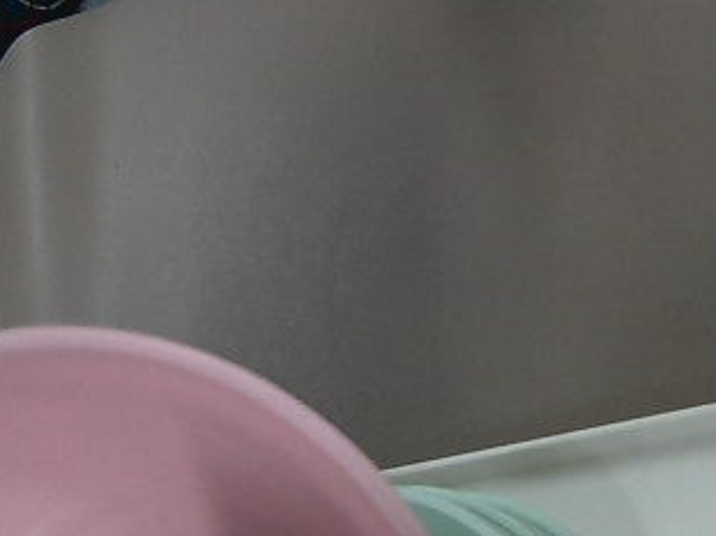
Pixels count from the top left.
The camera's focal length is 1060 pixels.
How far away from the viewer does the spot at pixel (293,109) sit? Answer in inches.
around 18.1 in
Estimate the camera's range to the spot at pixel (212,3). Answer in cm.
around 51.1 cm
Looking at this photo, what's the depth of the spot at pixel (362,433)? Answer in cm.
around 39.6 cm
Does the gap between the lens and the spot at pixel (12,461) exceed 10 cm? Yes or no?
yes
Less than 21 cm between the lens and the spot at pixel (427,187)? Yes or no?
no
